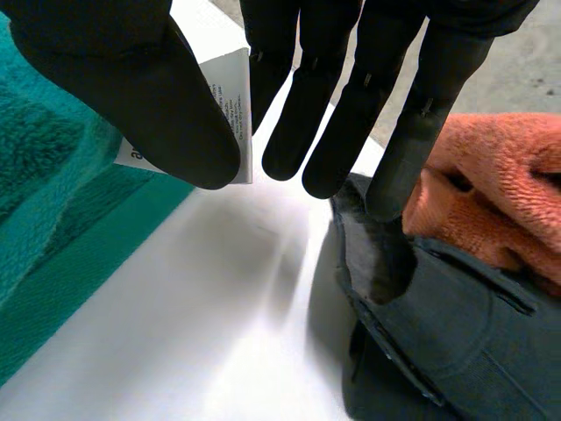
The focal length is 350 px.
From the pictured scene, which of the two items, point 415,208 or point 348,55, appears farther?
point 348,55

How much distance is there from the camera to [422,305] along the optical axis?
130mm

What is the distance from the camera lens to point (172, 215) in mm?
177

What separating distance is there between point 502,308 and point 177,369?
0.132 meters

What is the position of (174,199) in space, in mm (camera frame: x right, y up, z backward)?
(-54, 4, -182)

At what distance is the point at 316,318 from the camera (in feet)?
0.648

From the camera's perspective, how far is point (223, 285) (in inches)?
6.69

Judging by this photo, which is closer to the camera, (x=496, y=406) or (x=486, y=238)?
(x=496, y=406)

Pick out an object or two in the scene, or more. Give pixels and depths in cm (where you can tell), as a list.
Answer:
- dark grey garment (421,324): 13.1 cm
- white label (230,96)
- orange cloth (491,184): 13.8 cm

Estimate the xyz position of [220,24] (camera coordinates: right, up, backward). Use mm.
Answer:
(-77, 249, -465)

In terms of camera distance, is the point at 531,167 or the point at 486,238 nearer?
the point at 531,167

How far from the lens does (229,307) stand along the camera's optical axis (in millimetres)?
165

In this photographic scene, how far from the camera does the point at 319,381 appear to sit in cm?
17.4

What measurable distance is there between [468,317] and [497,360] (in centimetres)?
1.8

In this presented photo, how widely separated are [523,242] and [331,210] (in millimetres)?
150

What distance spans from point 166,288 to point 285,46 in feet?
0.366

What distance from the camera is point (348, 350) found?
0.199 m

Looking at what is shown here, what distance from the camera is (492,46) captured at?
470 millimetres
